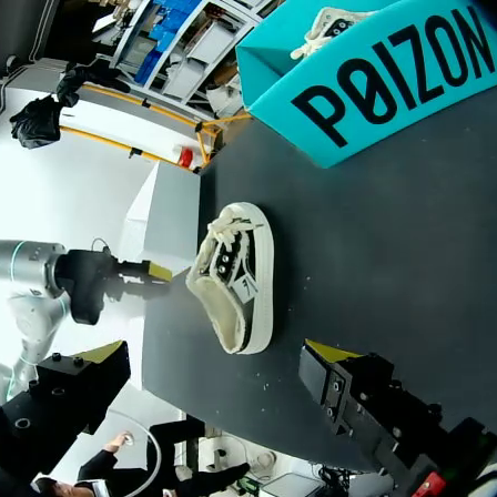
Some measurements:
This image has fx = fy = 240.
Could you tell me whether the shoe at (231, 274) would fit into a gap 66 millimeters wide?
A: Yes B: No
B
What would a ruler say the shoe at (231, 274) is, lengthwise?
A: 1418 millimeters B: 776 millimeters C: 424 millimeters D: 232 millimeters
D
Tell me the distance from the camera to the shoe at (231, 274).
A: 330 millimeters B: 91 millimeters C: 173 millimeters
A
